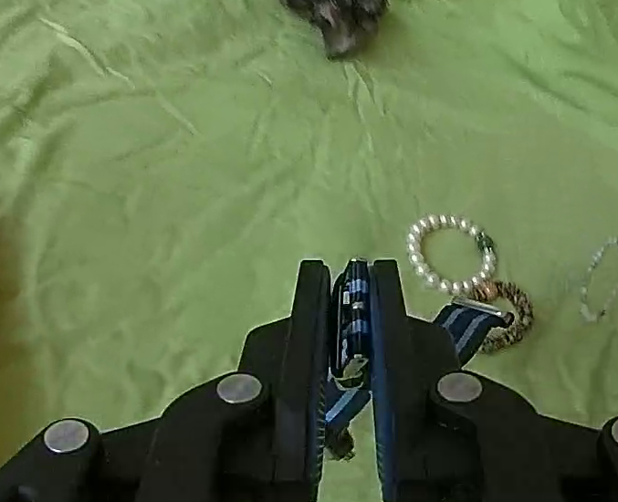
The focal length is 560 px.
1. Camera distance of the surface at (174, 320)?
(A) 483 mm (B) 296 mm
(B) 296 mm
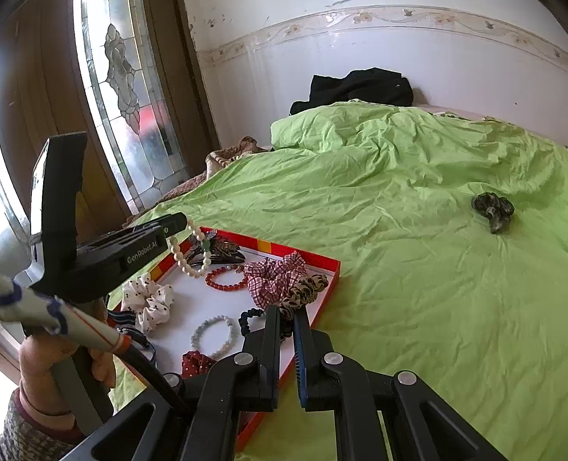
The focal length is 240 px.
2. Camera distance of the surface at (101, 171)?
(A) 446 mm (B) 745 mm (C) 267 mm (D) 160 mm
(B) 745 mm
